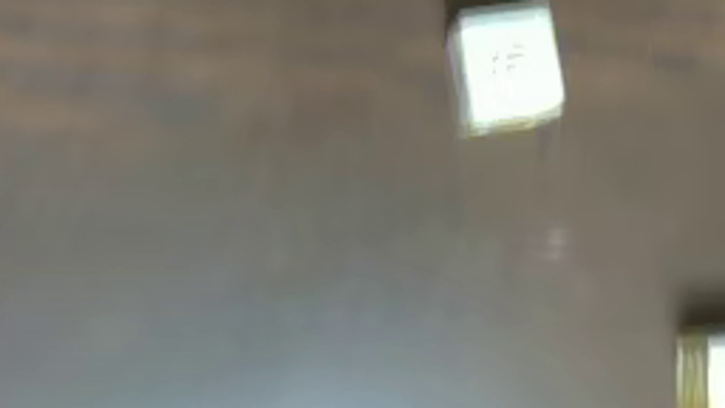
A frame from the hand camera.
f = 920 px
Q: What distance is pixel column 460, row 191 from the camera at (cm)?
A: 31.0
Q: How far away from the viewer does pixel column 389, row 298 sit (cm)?
A: 30.8
Q: For this image, determine the depth of pixel column 332, row 330. Measure in cm.
A: 30.7
Q: How far does the camera sit from pixel column 329, row 174 (cm)?
A: 30.9
Q: Q: distance between pixel column 491, row 165 and pixel column 460, row 191 (cm)?
A: 1.4
Q: I want to know how far pixel column 177, row 318 is from the camera. Measure in cm.
A: 30.5
